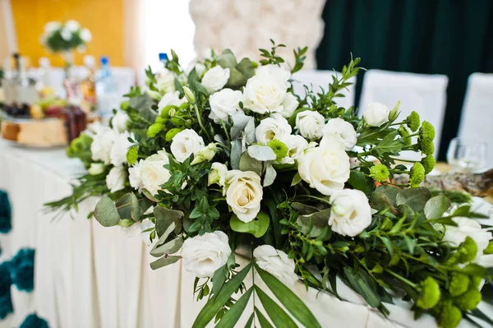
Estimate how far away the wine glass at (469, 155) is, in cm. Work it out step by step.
Endpoints: (446, 155), (486, 155)
Actual size ≈ 12.3 cm
Apparent size = 486 - 446 = 40 px
Focal length ≈ 350 px
Distance = focal length × actual size / apparent size = 350 × 12.3 / 40 = 107.6 cm
